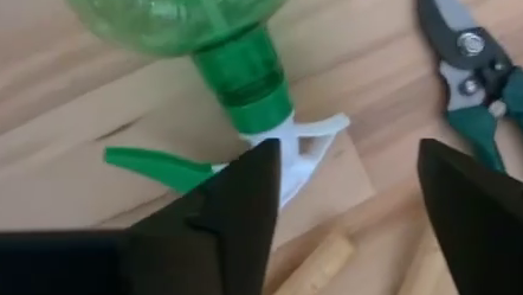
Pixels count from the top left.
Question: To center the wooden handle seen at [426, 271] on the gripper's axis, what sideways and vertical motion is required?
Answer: It's 0.045 m right and 0.097 m down.

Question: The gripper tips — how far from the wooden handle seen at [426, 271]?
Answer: Around 0.121 m, I'd say.

